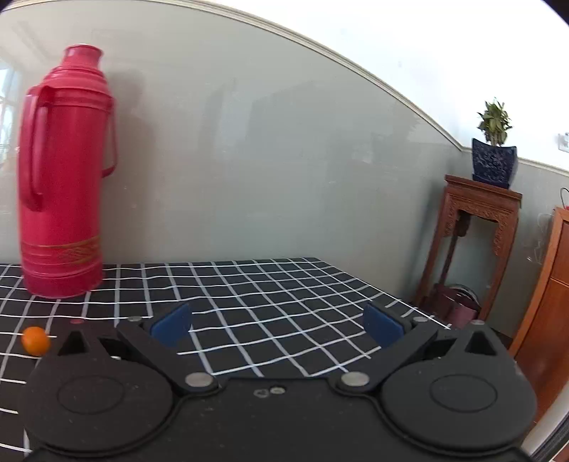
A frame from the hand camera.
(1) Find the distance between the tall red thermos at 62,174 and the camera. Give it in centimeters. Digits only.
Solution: 24
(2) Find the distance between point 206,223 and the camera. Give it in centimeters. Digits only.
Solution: 52
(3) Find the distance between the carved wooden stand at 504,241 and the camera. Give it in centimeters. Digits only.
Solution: 63
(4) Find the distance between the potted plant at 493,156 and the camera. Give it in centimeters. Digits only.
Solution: 67
